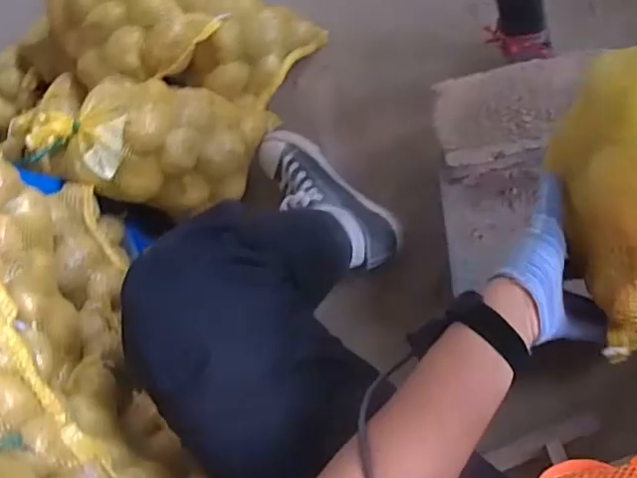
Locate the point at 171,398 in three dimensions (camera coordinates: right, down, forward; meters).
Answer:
(-0.118, 0.121, 0.463)

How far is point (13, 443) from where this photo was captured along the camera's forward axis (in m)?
0.454

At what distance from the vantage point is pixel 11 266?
61.1 centimetres

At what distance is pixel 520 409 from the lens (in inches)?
31.11

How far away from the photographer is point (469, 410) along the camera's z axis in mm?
405

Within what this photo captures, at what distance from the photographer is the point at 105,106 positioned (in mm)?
787

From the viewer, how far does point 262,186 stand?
92.9 centimetres

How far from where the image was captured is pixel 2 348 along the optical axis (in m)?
0.508

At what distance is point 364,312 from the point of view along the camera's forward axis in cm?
89.7

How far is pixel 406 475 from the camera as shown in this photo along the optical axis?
376 millimetres
